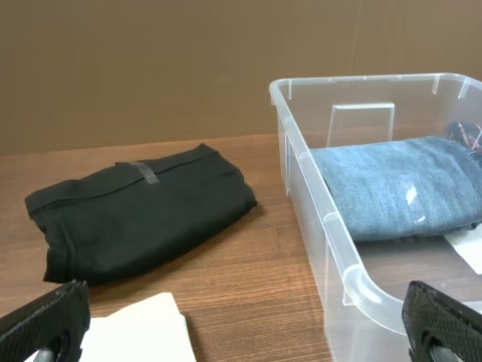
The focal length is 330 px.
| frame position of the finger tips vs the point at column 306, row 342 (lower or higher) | Higher. |
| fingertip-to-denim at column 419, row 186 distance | 31.0 centimeters. |
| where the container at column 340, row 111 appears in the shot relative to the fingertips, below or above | Above. |
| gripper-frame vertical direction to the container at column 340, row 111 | Down. |
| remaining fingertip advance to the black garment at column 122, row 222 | 21.7 centimeters. |
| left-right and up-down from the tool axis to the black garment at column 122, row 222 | Left: 13.4 centimeters, then down: 11.7 centimeters. |
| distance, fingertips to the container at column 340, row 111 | 41.6 centimeters. |
